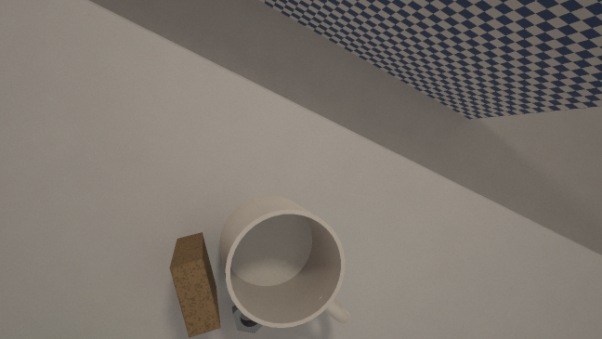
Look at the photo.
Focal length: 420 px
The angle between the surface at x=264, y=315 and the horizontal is 90 deg.
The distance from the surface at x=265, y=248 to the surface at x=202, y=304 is 3.9 inches.
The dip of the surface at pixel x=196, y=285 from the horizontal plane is 0 deg.
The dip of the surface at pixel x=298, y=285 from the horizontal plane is 90 deg.
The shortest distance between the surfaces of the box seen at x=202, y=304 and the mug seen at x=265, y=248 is 0.4 inches.
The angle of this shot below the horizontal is 77 deg.
